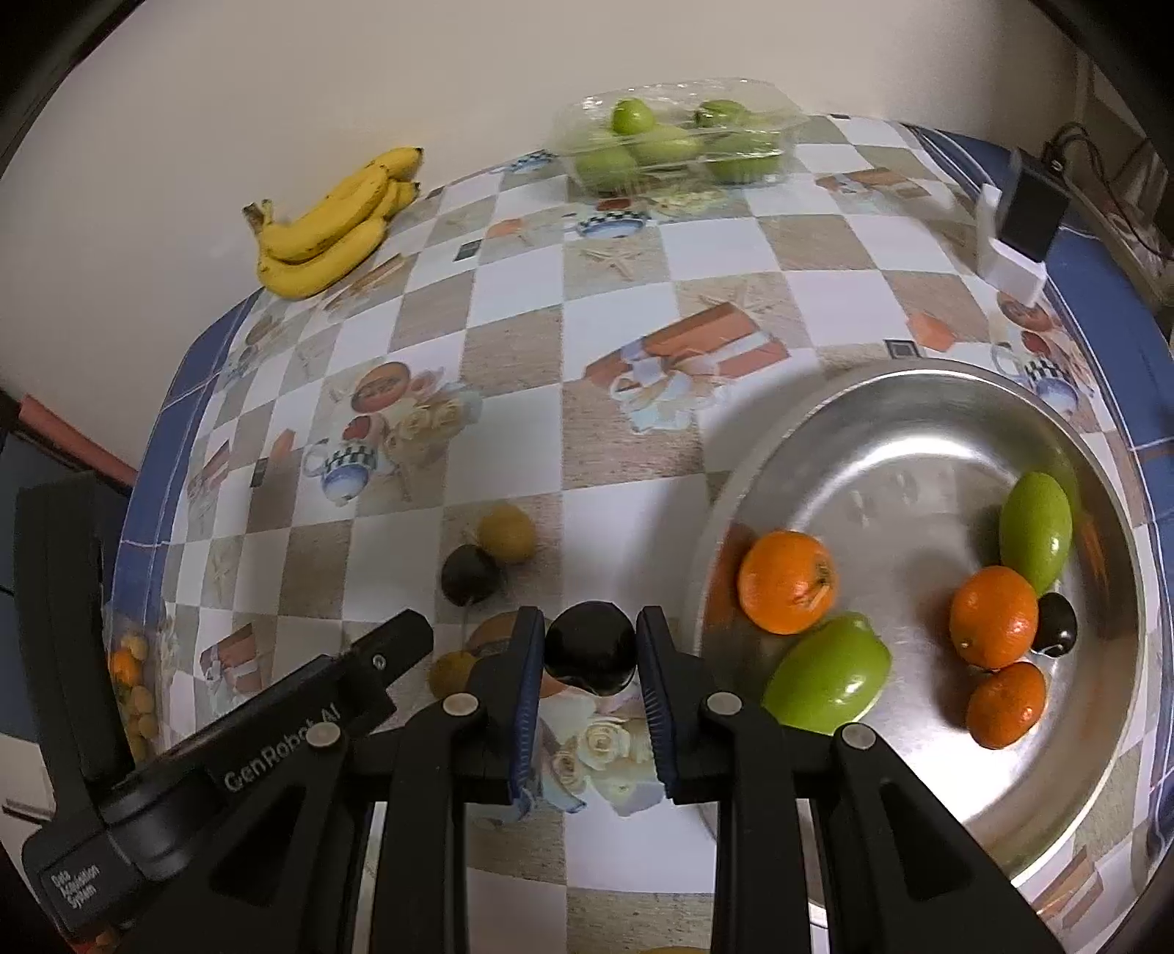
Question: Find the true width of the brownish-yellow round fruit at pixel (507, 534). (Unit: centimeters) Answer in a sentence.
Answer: Width-wise, the brownish-yellow round fruit at pixel (507, 534) comes in at 2.7 cm.

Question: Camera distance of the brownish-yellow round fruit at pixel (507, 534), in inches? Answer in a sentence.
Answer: From where the picture was taken, the brownish-yellow round fruit at pixel (507, 534) is about 7.3 in away.

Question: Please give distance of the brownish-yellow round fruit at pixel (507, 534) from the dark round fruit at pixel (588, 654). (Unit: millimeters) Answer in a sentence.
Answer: distance from the brownish-yellow round fruit at pixel (507, 534) to the dark round fruit at pixel (588, 654) is roughly 82 mm

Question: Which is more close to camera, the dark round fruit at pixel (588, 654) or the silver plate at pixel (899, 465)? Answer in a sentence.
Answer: Of the dark round fruit at pixel (588, 654) and the silver plate at pixel (899, 465), the camera is closer to the dark round fruit.

